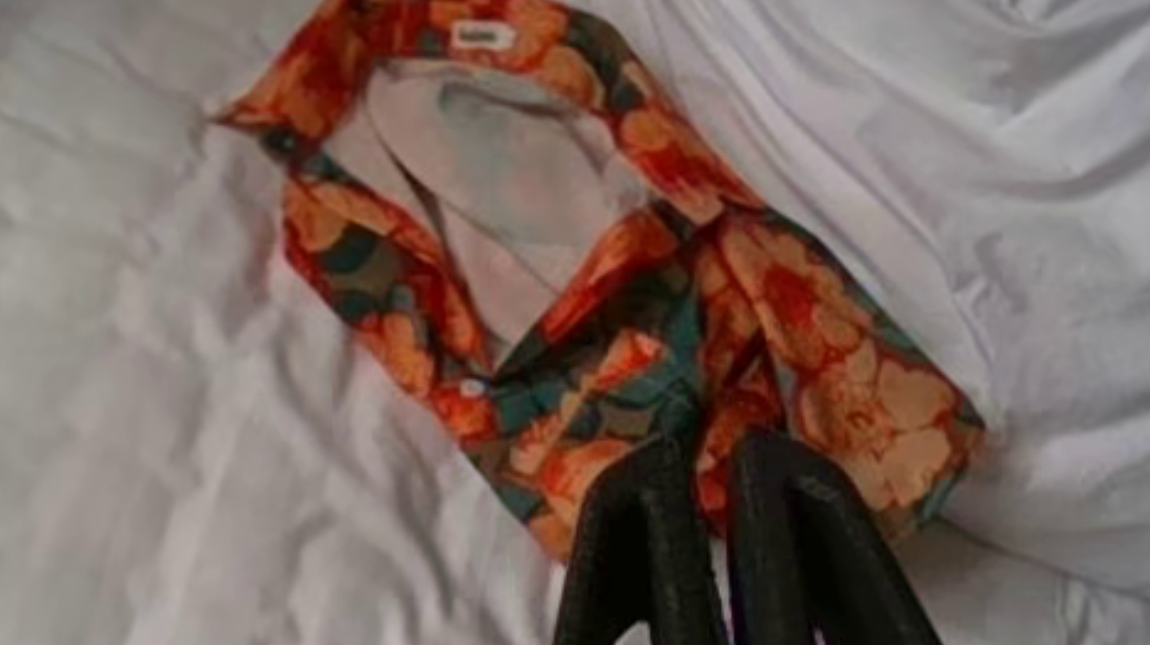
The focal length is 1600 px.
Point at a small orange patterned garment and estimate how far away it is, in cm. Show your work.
Position in the image: (530, 240)
Edges: (446, 427), (723, 164)
Apparent size = √((723 − 446)² + (427 − 164)²) = 382 px
Physical size ≈ 20.8 cm
Depth = focal length × physical size ÷ apparent size = 1600 × 20.8 ÷ 382 = 87.1 cm
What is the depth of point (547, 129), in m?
0.881
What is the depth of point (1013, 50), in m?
0.832
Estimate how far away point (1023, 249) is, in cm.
85.5
